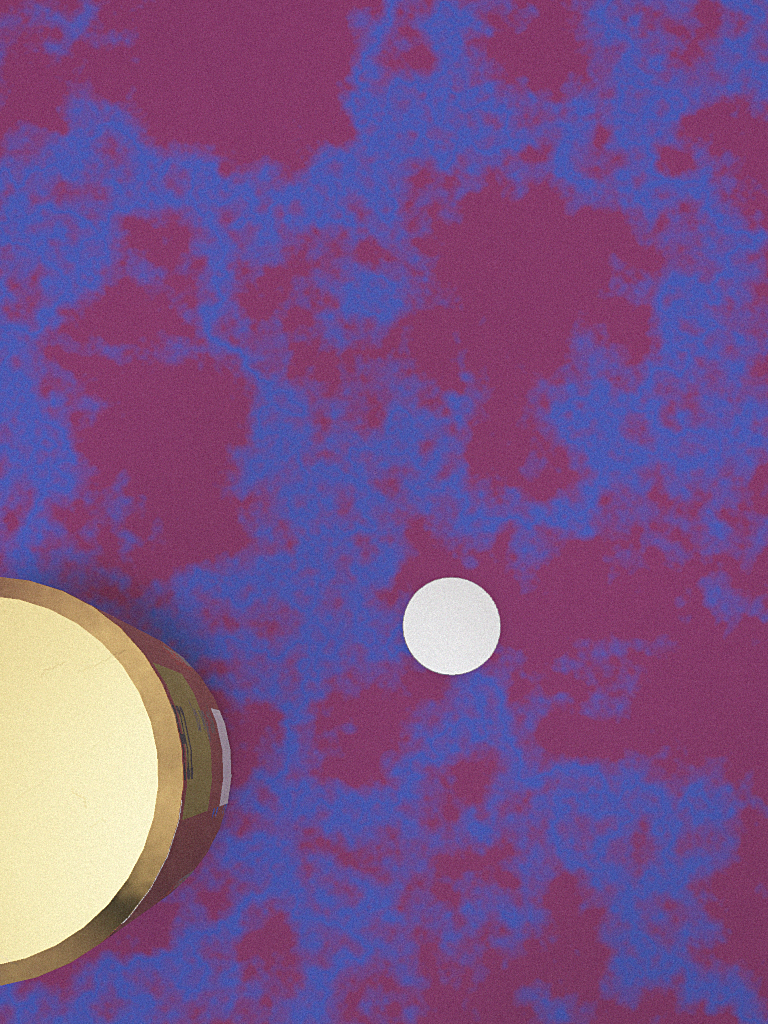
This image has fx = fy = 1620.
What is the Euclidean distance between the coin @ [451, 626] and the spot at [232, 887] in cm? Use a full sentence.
The estimated distance from the spot at [232, 887] to the coin @ [451, 626] is 8.4 cm.
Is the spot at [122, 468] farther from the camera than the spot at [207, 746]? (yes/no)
Yes.
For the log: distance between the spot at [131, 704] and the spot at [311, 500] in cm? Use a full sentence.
The straight-line distance between the spot at [131, 704] and the spot at [311, 500] is 12.6 cm.
